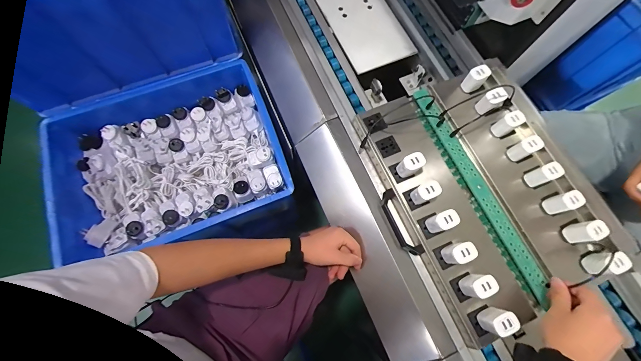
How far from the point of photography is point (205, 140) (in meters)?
0.747

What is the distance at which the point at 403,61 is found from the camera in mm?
718

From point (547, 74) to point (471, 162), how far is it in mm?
678

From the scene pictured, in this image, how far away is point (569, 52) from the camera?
85.0cm

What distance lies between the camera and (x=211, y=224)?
0.600m

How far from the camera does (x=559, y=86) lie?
0.939m

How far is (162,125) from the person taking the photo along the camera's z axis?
0.750m

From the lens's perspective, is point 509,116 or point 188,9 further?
point 188,9

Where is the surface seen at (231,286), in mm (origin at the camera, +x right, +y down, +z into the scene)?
(-180, 213, 544)

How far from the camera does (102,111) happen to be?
69.0 cm

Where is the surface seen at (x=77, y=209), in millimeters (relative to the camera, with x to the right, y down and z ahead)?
(-627, 75, 693)

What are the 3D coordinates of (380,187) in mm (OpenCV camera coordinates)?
(124, 14, 559)

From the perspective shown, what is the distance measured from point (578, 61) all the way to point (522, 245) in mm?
760

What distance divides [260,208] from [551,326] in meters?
0.556

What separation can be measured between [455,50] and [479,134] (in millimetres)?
236

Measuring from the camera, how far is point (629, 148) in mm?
649

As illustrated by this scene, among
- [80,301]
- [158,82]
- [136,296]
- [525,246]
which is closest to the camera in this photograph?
[80,301]

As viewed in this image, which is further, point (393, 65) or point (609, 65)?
point (609, 65)

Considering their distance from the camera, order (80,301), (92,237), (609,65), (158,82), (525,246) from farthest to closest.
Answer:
(609,65) > (158,82) > (92,237) > (525,246) > (80,301)

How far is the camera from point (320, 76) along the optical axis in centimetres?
65.3

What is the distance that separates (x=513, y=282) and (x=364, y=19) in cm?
71.4

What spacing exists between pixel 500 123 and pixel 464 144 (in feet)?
0.258

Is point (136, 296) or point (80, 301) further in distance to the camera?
point (136, 296)
